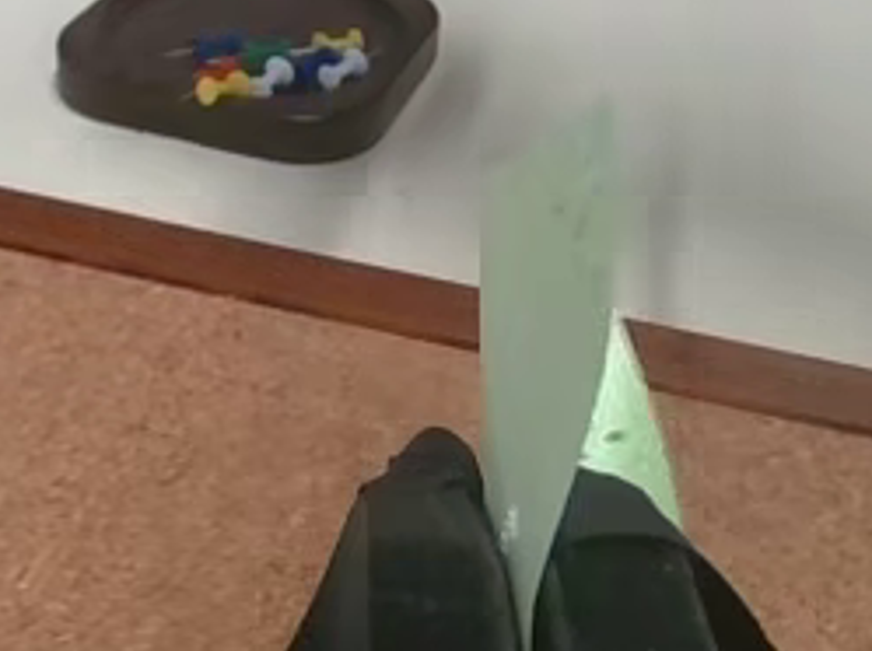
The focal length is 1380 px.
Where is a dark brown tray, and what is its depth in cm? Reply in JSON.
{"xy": [124, 57], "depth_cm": 35.3}
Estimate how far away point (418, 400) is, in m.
0.246
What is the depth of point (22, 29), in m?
0.391
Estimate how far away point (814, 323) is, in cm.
29.2
